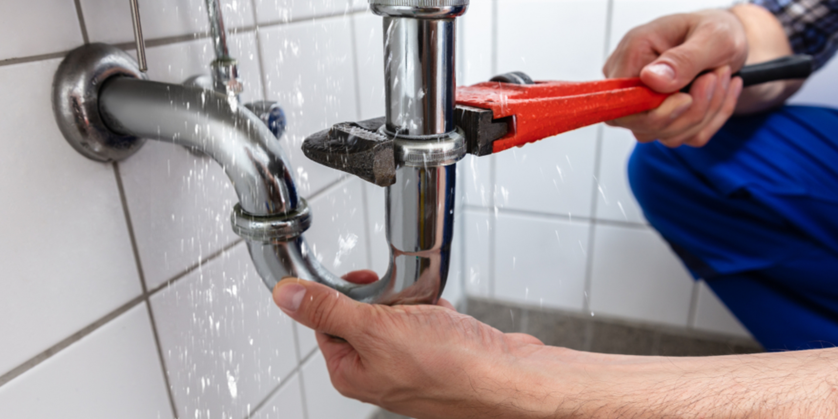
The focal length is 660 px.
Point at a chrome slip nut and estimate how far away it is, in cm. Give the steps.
Pixel: (429, 149)
Edge pixels: (394, 149), (466, 148)
Size in pixels = sqrt((466 - 394)**2 + (149 - 148)**2) = 72 px
Actual size ~ 3.7 cm
Depth = focal length * actual size / size in pixels = 660 * 3.7 / 72 = 33.9 cm
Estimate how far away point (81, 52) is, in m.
0.34
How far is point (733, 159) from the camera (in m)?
0.70
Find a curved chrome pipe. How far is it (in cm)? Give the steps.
Pixel: (280, 190)
Edge pixels: (101, 87), (446, 273)
Size in pixels = sqrt((446 - 101)**2 + (273 - 87)**2) = 392 px
Actual size ~ 20.9 cm
Depth = focal length * actual size / size in pixels = 660 * 20.9 / 392 = 35.2 cm
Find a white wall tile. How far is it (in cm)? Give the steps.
Pixel: (311, 87)
Edge pixels: (309, 22), (313, 193)
Size in pixels = sqrt((313 - 309)**2 + (193 - 22)**2) = 171 px
Actual size ~ 13.6 cm
Depth = focal length * actual size / size in pixels = 660 * 13.6 / 171 = 52.5 cm
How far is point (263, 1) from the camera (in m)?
0.46
